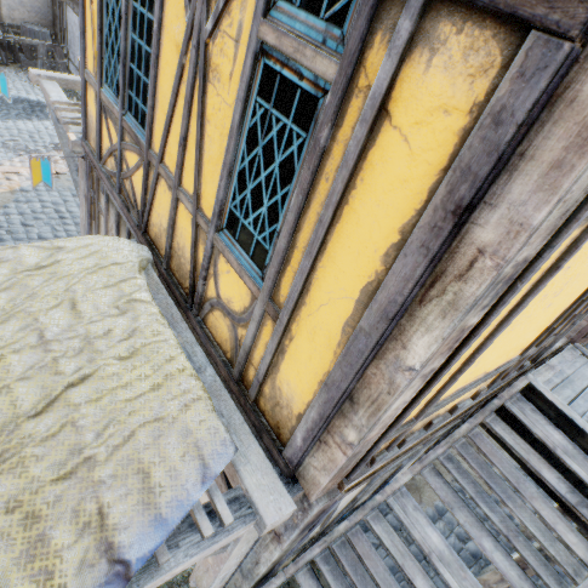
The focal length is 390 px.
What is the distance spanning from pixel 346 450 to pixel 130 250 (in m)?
3.01

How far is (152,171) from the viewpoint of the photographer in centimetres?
395

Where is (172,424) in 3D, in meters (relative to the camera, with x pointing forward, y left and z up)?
(2.71, 0.86, -0.94)

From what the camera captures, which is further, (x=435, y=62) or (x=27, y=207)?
(x=27, y=207)

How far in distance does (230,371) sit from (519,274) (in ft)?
7.56

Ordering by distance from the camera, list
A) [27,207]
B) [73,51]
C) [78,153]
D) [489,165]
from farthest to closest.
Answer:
[73,51]
[27,207]
[78,153]
[489,165]

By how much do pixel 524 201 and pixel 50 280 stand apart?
3.54m

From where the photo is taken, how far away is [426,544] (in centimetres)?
401

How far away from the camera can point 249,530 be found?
8.91ft

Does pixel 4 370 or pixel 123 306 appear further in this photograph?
pixel 123 306

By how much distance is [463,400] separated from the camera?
146 inches

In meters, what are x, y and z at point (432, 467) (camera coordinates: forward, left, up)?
(4.43, -1.61, -2.03)

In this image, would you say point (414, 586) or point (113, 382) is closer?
point (113, 382)

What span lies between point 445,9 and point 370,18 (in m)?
0.35

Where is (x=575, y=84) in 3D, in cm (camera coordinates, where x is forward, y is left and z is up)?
(125, -88, 65)

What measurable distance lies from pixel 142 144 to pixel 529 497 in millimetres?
5449

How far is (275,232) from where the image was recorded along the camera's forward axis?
8.27 feet

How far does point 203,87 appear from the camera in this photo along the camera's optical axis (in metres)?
2.89

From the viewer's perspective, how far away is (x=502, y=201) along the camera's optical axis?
1466 millimetres

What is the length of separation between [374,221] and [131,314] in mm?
2385

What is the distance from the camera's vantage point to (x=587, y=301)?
12.2 feet

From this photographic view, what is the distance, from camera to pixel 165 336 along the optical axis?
3293mm

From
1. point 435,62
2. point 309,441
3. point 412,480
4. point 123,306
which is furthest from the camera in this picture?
point 412,480
